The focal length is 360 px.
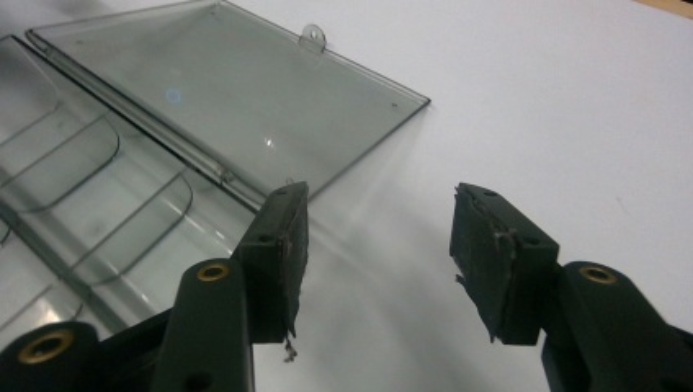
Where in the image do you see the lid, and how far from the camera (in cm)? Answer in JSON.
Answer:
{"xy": [229, 90], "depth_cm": 21.9}

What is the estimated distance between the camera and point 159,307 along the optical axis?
152 millimetres

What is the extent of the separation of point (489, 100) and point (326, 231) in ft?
0.425

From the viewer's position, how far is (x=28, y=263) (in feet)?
0.531

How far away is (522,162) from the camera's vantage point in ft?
0.629

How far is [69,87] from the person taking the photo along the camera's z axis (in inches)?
8.68

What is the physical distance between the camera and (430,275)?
6.31 inches

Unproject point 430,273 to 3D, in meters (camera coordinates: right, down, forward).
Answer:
(0.038, 0.035, 0.161)

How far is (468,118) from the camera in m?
0.208

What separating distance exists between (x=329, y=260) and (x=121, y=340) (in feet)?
0.353

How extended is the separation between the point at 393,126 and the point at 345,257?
83 millimetres

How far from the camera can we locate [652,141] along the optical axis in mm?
199

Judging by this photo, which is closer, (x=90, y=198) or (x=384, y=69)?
(x=90, y=198)

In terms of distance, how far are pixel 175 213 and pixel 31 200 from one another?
0.075m

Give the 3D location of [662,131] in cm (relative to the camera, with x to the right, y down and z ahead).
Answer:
(18.2, -3.7, 20.3)

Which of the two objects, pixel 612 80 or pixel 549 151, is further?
pixel 612 80

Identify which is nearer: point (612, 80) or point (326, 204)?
point (326, 204)

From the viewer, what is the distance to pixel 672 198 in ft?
0.592
